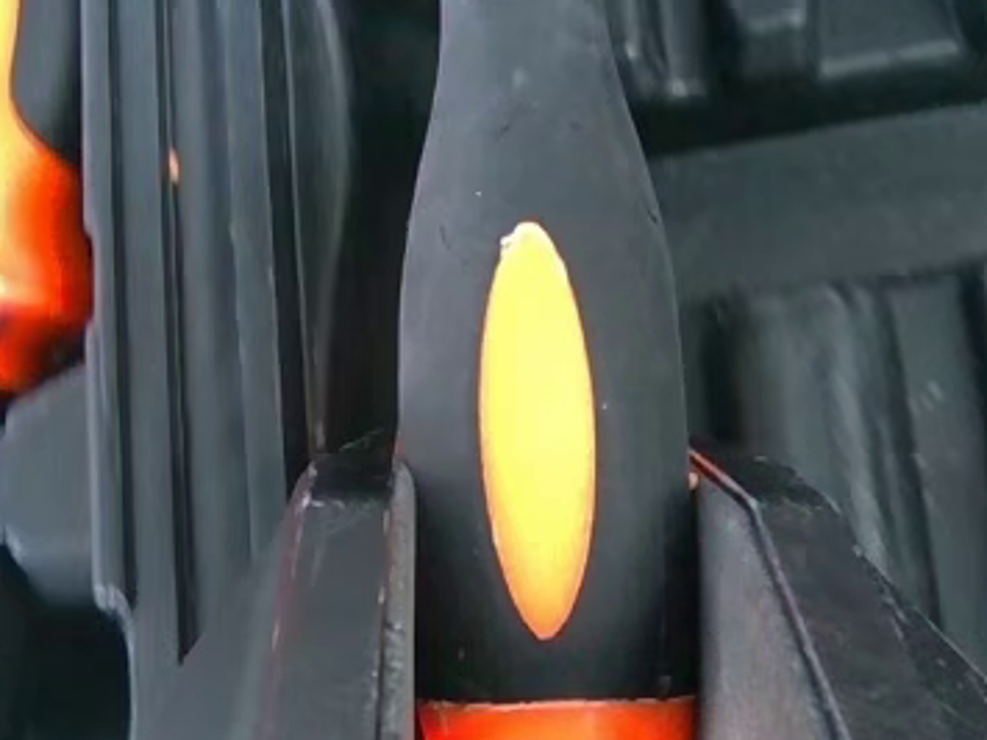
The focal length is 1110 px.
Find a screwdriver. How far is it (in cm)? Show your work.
Pixel: (535, 299)
Endpoints: (405, 292), (672, 280)
Size in pixels = √((672 − 405)² + (292 − 280)²) = 267 px
Physical size ≈ 2.0 cm
Distance from the camera = focal length × physical size / size in pixels = 1110 × 2.0 / 267 = 8.3 cm
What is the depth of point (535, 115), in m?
0.09
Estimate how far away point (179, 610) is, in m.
0.10
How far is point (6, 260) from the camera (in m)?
0.12
